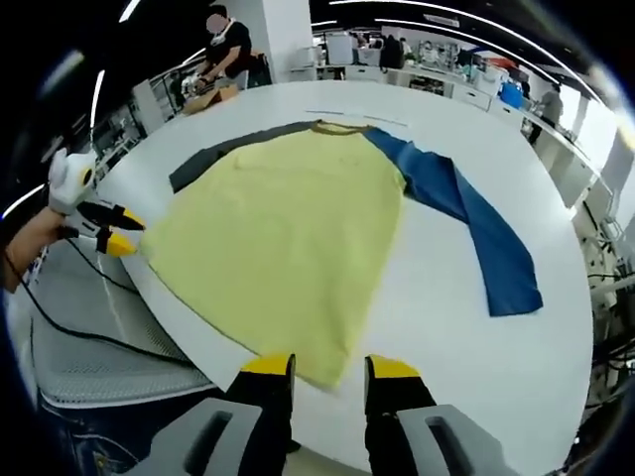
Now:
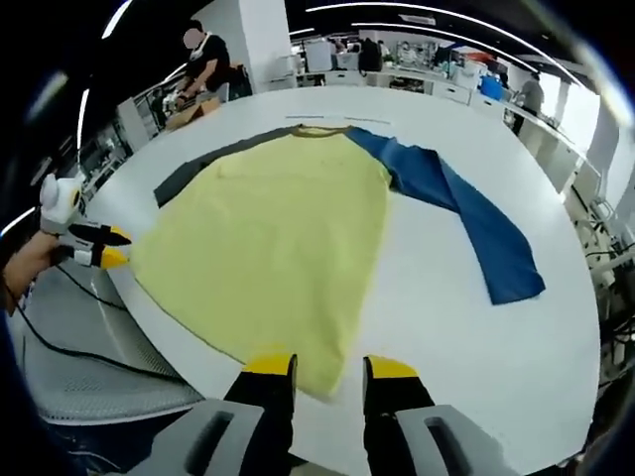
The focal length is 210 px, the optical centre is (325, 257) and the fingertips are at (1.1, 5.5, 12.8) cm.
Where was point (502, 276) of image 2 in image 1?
[503, 289]
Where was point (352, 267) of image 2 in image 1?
[363, 268]
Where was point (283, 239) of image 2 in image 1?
[297, 235]
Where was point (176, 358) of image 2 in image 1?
[187, 344]
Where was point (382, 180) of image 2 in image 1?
[396, 186]
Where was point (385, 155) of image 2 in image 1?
[401, 159]
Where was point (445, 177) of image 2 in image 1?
[459, 187]
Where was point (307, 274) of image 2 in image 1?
[319, 272]
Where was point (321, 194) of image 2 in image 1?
[337, 194]
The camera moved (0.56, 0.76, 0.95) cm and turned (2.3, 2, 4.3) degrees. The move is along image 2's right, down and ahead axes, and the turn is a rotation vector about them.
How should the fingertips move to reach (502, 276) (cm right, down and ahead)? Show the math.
Same point in image 1: (503, 289)
Lens distortion: too large to triangulate
Depth by eye ≈ 15.8 cm
Right of the camera ≈ 18.0 cm
Down from the camera ≈ 2.0 cm
Offset = (right, down, depth) − fingertips = (18.0, 2.0, 15.8) − (1.1, 5.5, 12.8) = (16.9, -3.5, 3.0) cm
Between the fingers? no
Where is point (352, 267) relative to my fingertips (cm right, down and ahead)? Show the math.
Same point in image 1: (363, 268)
Lens distortion: small
Corrected for the turn = (363, 268) rotated by (-2.3, -2, -4.3) degrees = (357, 274)
Shift in y = 274 − 267 = 7 px, too small to triangulate
Depth by eye ≈ 18.3 cm
Right of the camera = (x − centre x) × depth / focal length = (352 − 325) × 18.3 / 210 = 2.4 cm
Down from the camera = (y − centre y) × depth / focal length = (267 − 257) × 18.3 / 210 = 0.9 cm
Offset = (right, down, depth) − fingertips = (2.4, 0.9, 18.3) − (1.1, 5.5, 12.8) = (1.3, -4.6, 5.5) cm
Between the fingers? no
